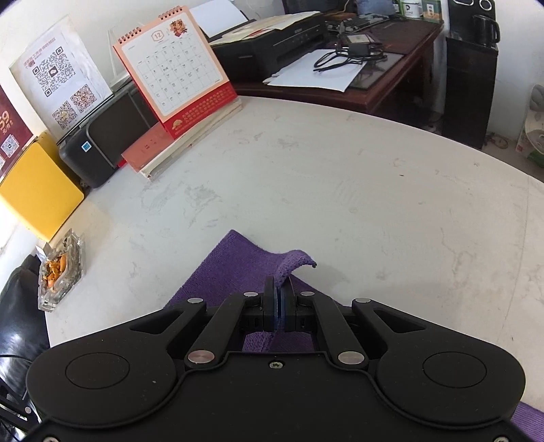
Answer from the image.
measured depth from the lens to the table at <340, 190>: 293 mm
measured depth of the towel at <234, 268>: 257 mm
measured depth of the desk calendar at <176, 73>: 388 mm
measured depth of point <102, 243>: 382 mm
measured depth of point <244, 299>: 94 mm
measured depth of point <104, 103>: 468 mm
